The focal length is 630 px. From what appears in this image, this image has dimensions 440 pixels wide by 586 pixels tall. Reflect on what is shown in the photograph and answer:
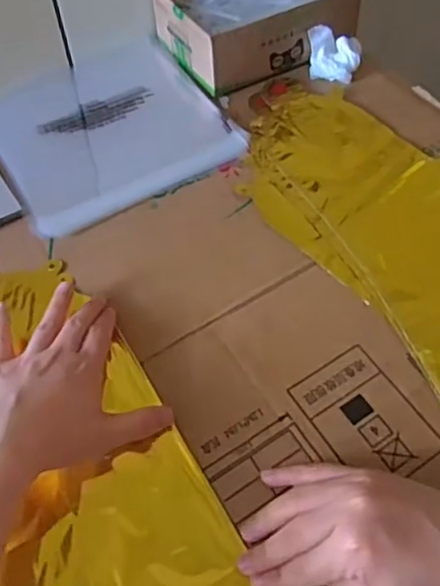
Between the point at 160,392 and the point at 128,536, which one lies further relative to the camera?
the point at 160,392

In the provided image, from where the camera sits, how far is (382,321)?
0.480 metres

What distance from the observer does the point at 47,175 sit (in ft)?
1.853

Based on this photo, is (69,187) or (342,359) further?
(69,187)

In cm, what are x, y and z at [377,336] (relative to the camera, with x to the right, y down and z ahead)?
(11.6, 3.0, 47.4)

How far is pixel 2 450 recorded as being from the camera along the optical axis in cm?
36.2

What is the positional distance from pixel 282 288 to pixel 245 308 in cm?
3.5

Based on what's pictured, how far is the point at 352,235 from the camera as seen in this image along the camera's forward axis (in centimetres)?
52.1

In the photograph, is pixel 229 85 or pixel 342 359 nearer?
pixel 342 359

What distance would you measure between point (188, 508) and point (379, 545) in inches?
4.84

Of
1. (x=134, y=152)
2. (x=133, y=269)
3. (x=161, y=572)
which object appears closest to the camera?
(x=161, y=572)

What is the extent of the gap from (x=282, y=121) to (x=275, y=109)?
1.9cm

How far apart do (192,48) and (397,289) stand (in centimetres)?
31.8

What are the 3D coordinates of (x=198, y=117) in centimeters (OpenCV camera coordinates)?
(-2.2, -17.3, 60.5)

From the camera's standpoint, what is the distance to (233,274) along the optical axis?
1.676ft

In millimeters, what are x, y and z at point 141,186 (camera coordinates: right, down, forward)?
(-71, -98, 564)

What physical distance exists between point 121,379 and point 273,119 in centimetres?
30.2

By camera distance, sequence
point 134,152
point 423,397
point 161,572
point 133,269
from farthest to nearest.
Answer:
point 134,152 → point 133,269 → point 423,397 → point 161,572

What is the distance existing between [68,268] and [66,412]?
158 mm

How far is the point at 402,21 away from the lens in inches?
34.75

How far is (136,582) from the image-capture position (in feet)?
1.275

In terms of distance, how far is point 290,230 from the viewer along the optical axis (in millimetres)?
532

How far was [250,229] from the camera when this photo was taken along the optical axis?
536 mm
